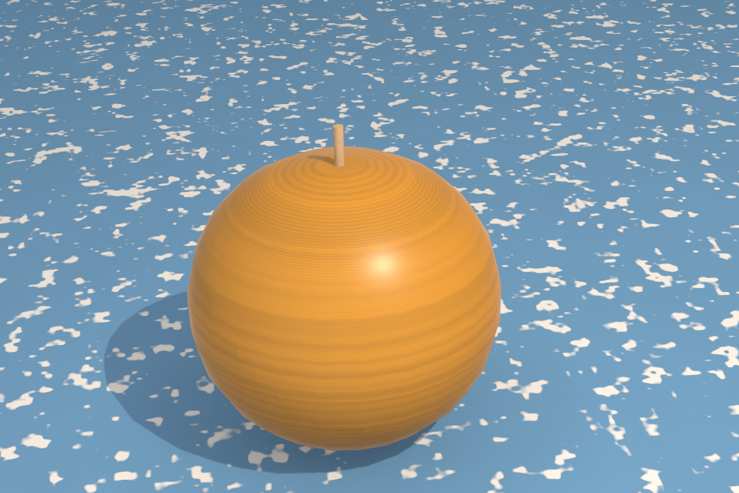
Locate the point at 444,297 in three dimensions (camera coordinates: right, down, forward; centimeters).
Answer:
(1.8, 1.2, 30.5)

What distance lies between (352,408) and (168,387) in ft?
0.269

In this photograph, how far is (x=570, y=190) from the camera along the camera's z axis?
1.571 ft

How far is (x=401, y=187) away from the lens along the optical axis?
314mm

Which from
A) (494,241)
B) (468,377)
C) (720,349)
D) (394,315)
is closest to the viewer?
(394,315)

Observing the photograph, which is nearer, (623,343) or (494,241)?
(623,343)

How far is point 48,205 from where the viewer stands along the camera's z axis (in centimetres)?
47.9

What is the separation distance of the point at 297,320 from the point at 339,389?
0.019m

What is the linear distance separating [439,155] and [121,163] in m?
0.125

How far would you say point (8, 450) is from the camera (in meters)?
0.344

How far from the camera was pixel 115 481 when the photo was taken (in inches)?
13.03

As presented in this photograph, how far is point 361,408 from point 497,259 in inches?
5.42

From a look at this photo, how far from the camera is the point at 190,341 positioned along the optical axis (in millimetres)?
391

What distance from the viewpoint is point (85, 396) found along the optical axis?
36.6 centimetres

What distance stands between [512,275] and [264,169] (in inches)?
4.73

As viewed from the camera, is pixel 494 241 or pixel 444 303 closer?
pixel 444 303

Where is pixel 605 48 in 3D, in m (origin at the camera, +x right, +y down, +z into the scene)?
(0.112, -0.094, 0.619)

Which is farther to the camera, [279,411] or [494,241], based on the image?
[494,241]

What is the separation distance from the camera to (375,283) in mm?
299

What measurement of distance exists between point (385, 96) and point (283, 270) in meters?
0.280

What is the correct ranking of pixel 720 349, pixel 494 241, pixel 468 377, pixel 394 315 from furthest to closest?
pixel 494 241 → pixel 720 349 → pixel 468 377 → pixel 394 315

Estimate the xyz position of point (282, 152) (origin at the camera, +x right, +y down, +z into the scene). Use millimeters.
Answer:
(-35, -37, 518)

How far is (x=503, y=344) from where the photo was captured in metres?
0.385
